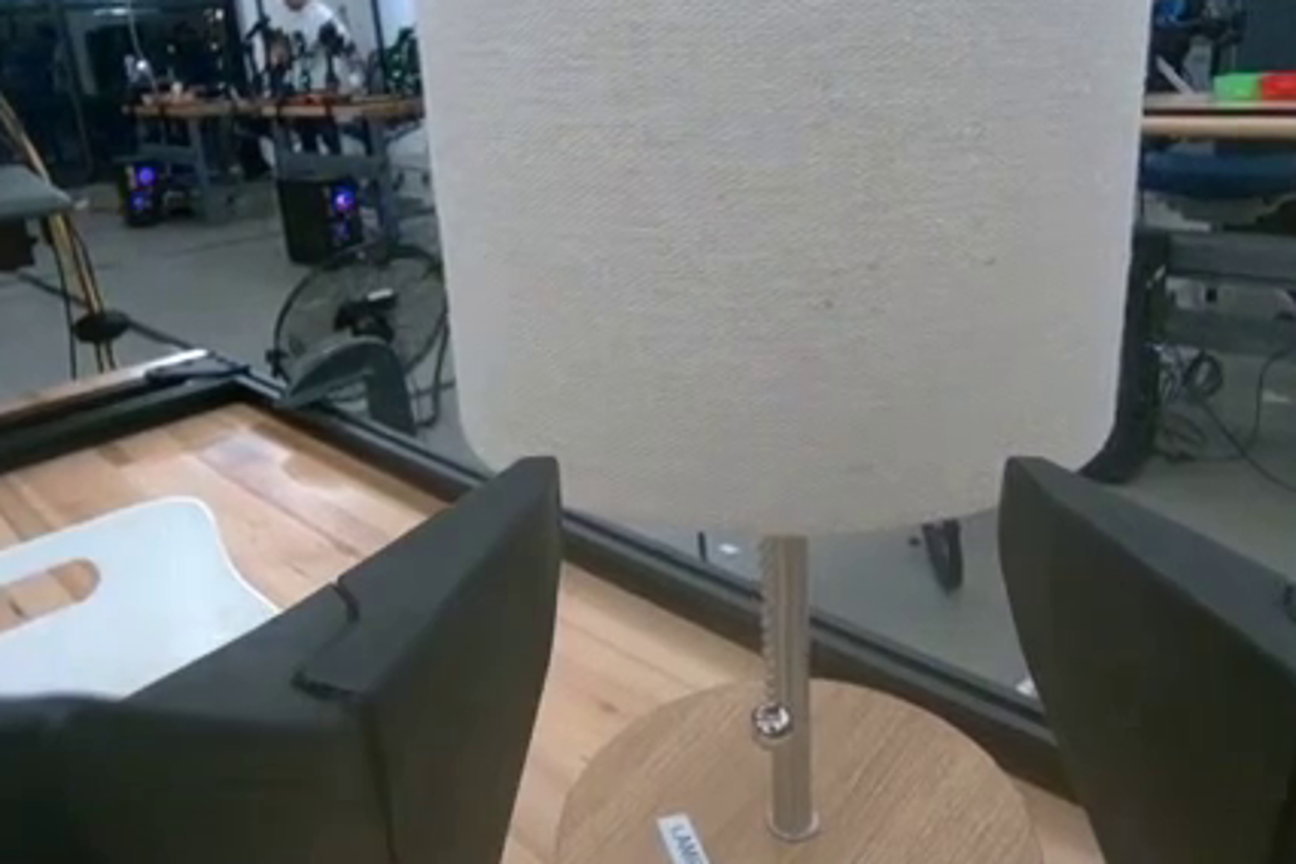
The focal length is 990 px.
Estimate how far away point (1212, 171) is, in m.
2.224
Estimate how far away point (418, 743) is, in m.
0.063
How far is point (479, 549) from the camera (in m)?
0.080
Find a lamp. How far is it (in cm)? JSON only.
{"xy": [777, 141], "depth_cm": 17.9}
